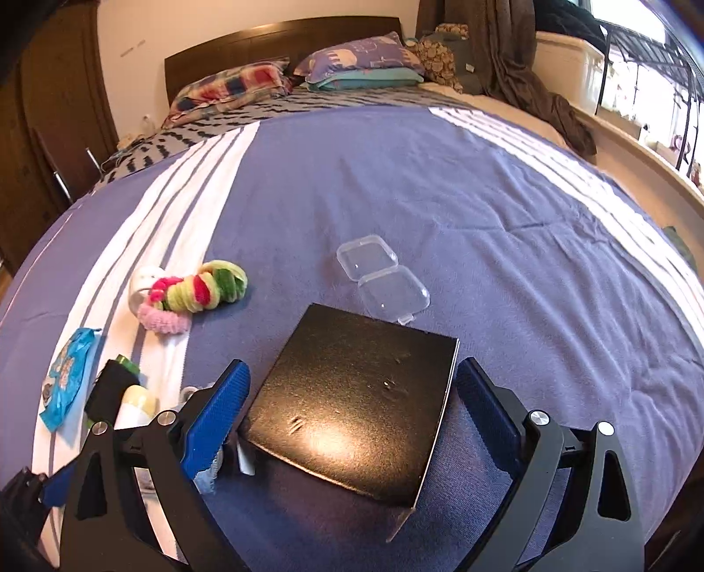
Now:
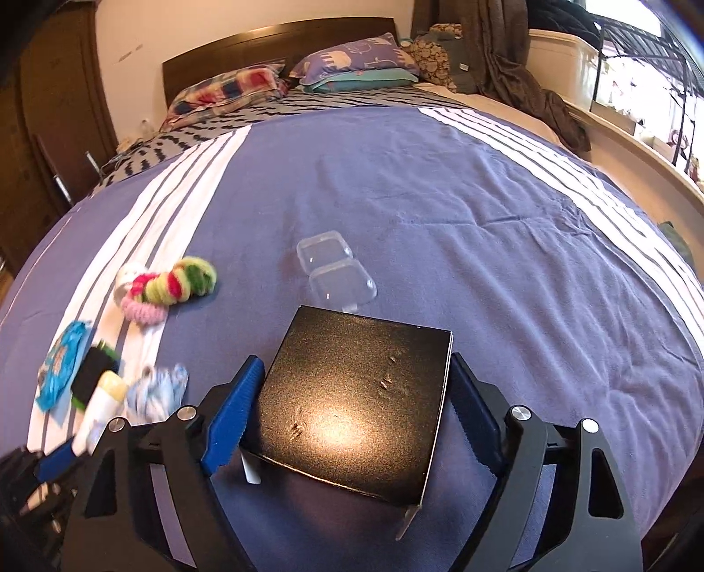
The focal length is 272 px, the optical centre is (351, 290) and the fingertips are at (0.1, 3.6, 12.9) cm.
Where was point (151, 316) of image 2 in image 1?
[174, 324]
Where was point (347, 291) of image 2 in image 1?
[400, 299]
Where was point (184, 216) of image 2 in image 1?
[199, 215]
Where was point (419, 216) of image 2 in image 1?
[453, 221]
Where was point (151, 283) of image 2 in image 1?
[173, 288]
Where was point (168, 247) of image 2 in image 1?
[185, 247]
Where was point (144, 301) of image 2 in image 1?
[166, 308]
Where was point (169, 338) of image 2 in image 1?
[196, 349]
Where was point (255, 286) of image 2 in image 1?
[294, 292]
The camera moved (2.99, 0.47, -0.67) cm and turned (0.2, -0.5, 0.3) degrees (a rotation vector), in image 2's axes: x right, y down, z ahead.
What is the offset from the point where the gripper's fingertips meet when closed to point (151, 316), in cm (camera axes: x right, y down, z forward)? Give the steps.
Same point in image 1: (174, 324)
Lens distortion: too large to triangulate
Depth ≈ 15.2 cm
Right of the camera ≈ -14.0 cm
Down from the camera ≈ 1.8 cm
Offset = (right, down, depth) - fingertips = (-14.0, 1.8, 15.2) - (0.1, 3.6, 12.9) = (-14.1, -1.8, 2.3) cm
Between the fingers? no
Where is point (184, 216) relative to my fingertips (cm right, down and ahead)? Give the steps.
Same point in image 1: (199, 215)
Lens distortion: too large to triangulate
Depth ≈ 26.7 cm
Right of the camera ≈ -19.6 cm
Down from the camera ≈ -8.6 cm
Offset = (right, down, depth) - fingertips = (-19.6, -8.6, 26.7) - (0.1, 3.6, 12.9) = (-19.7, -12.2, 13.8) cm
Between the fingers? no
